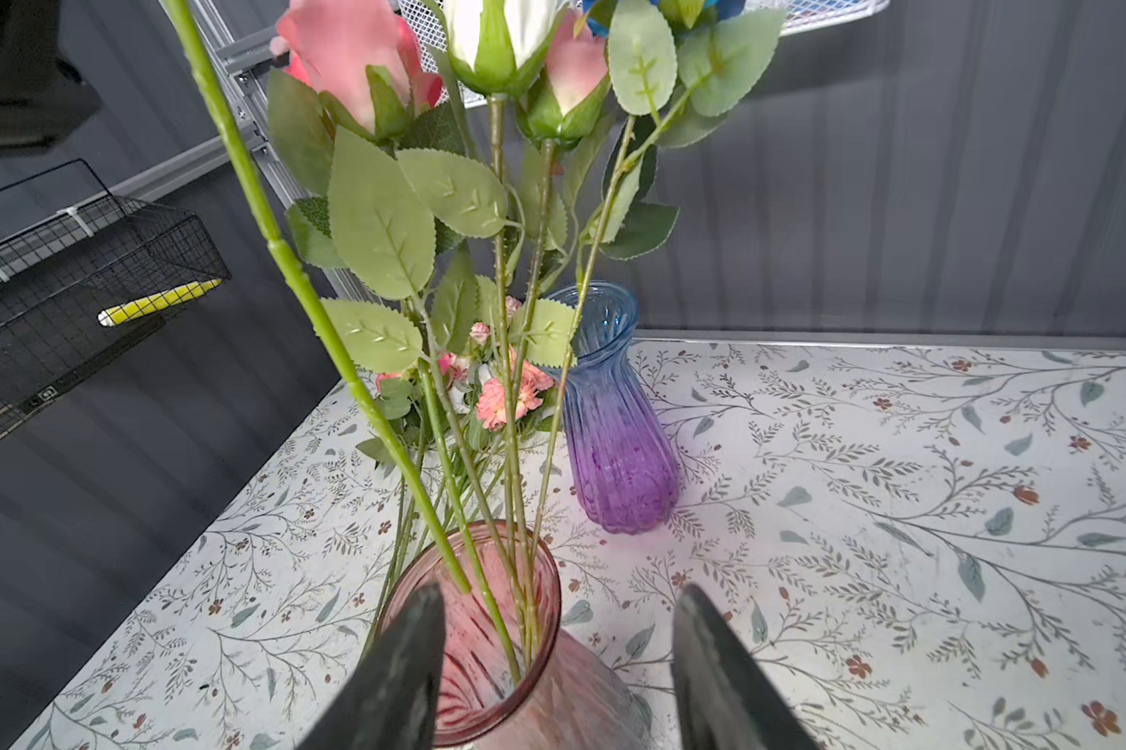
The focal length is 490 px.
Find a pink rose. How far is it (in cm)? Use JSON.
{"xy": [342, 33], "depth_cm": 19.7}
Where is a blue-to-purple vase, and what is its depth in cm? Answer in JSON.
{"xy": [625, 465], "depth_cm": 42.7}
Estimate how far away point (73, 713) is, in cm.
51.9
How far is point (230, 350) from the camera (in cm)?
75.7
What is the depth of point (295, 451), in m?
0.744
